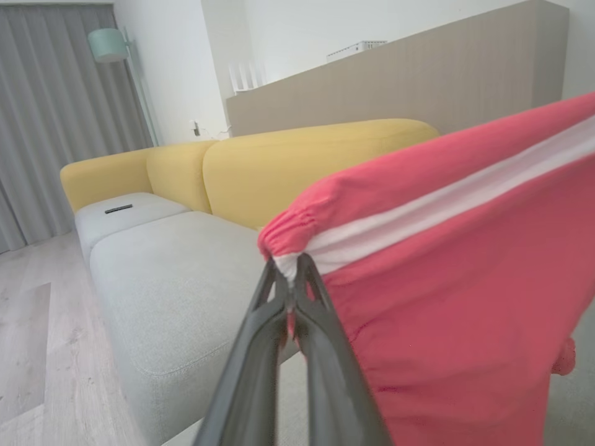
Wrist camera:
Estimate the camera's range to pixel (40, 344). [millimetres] Close to 1203 millimetres.
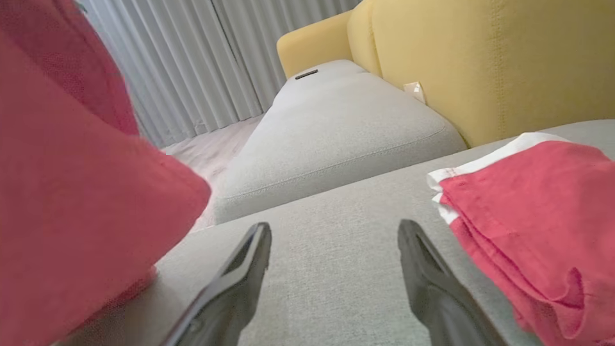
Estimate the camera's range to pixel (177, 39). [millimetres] Close to 3619 millimetres.
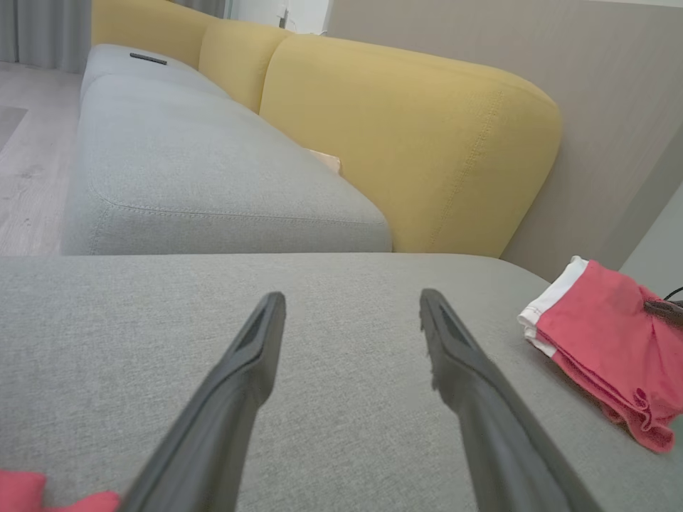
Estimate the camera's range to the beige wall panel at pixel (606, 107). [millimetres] Close to 727 millimetres.
